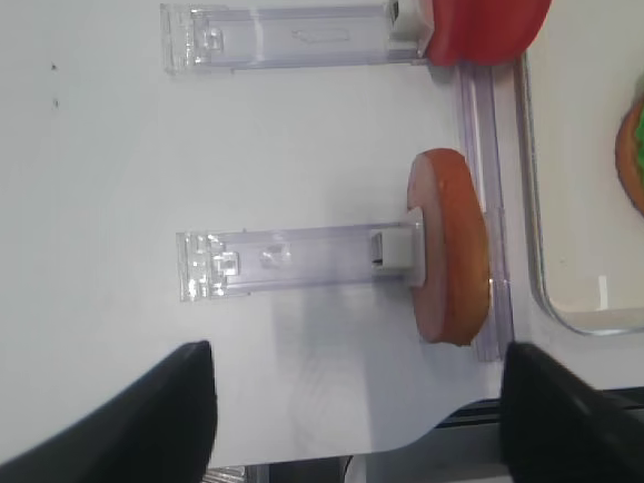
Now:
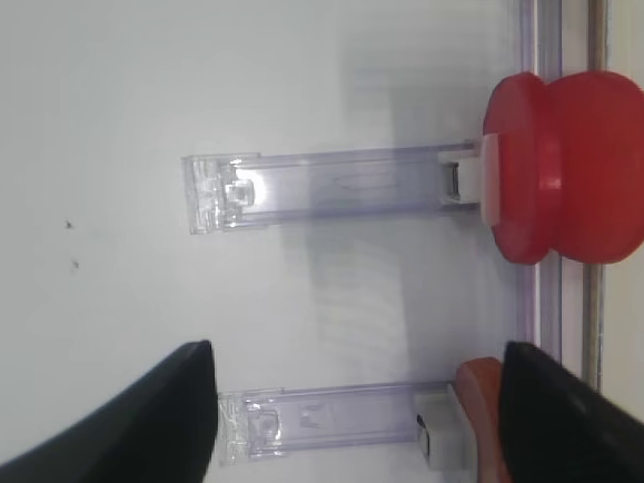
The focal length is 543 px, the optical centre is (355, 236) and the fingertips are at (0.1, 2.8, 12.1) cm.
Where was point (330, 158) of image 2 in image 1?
[291, 13]
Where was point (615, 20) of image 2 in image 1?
out of view
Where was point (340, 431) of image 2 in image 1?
[301, 272]
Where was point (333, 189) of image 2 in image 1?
[294, 41]
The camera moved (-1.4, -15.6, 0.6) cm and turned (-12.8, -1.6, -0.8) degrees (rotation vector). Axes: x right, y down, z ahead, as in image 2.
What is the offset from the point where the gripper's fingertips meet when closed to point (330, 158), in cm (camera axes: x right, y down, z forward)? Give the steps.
Same point in image 1: (291, 13)
Lens distortion: small
Without the rotation = (291, 13) rotated by (12.8, 1.6, 0.8) degrees = (303, -146)
Shift in y = -146 - 158 = -304 px
Pixels from centre = -146 - 236 = -382 px
Depth = (focal length · move down - pixels from centre · move ahead) / shift = (543 · (-15.6) - (-382) · 0.6) / (-304) = (-8470.8 - (-229.2)) / (-304) = -8241.6 / (-304) = 27.1 cm
Right of the camera = (x - centre x) · depth / focal length = (330 - 355) · 27.1 / 543 = -1.2 cm
Down from the camera = (y - centre y) · depth / focal length = (158 - 236) · 27.1 / 543 = -3.9 cm
From the fingertips = (right, down, depth) - fingertips = (-1.2, -3.9, 27.1) - (0.1, 2.8, 12.1) = (-1.3, -6.7, 15.0) cm
Between the fingers? no
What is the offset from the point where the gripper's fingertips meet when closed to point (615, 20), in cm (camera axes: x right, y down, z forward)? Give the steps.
Same point in image 1: out of view, so can't triangulate
Depth by eye ≈ 27.0 cm
Right of the camera ≈ 12.8 cm
Down from the camera ≈ -10.6 cm
From the fingertips = (right, down, depth) - fingertips = (12.8, -10.6, 27.0) - (0.1, 2.8, 12.1) = (12.7, -13.4, 14.9) cm
Between the fingers? no
